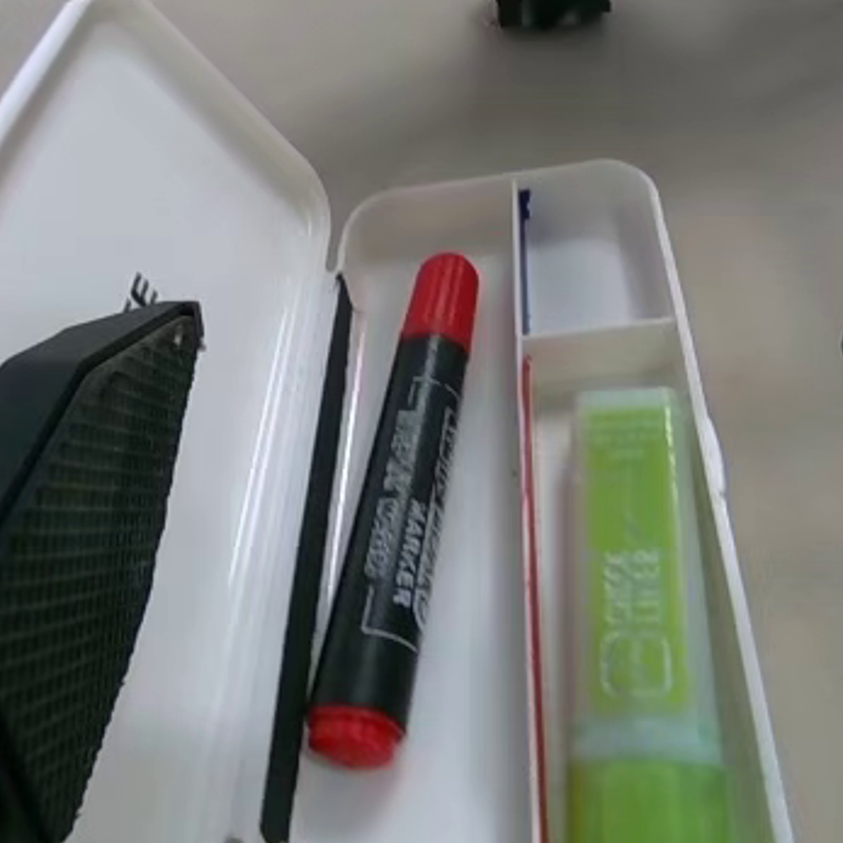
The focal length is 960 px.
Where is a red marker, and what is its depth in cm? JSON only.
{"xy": [363, 686], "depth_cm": 16.9}
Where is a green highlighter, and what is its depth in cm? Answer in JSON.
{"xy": [649, 773], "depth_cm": 14.7}
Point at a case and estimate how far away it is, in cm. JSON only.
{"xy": [120, 178], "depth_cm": 19.2}
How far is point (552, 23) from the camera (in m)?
0.31
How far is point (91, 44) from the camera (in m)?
0.20
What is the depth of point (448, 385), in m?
0.21
